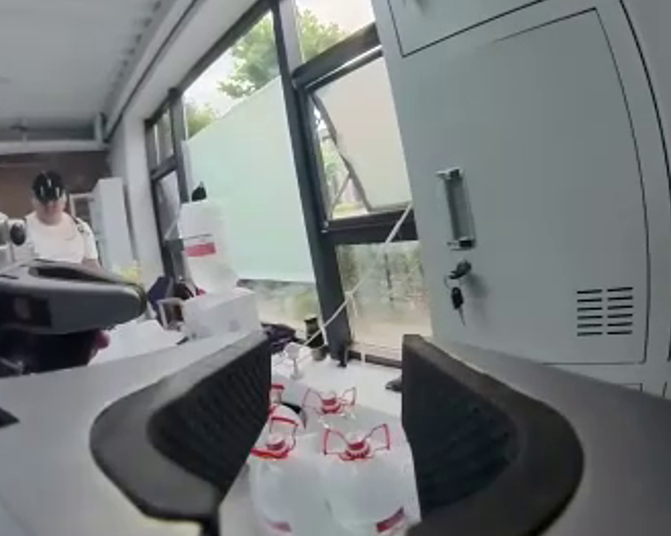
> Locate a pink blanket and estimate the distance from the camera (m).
I don't see any pink blanket in this image.
> farther from camera: point (421, 19) than point (202, 159)?
no
